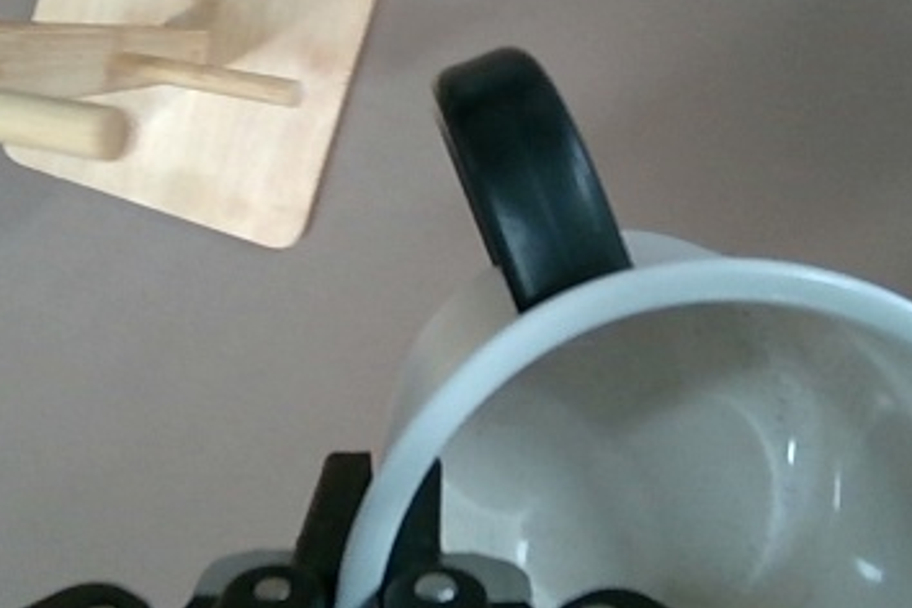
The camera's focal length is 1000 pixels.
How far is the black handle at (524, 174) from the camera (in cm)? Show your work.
Real size ≈ 1.7 cm
Edge pixels: (467, 198), (586, 148)
Size in pixels = √((586 − 467)² + (198 − 148)²) = 129 px
Distance from the camera = focal length × real size ÷ size in pixels = 1000 × 1.7 ÷ 129 = 13.2 cm
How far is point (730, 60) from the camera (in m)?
0.493
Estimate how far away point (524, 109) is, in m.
0.134
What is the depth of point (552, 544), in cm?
21.0
